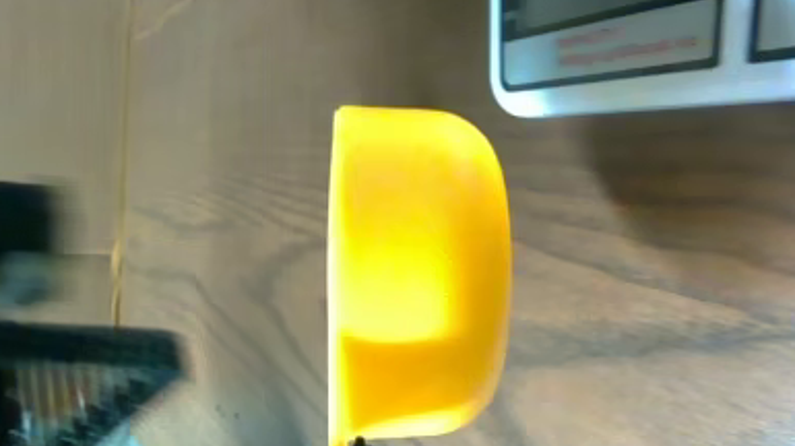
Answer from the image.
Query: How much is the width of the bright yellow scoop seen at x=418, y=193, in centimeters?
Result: 2.8 centimeters.
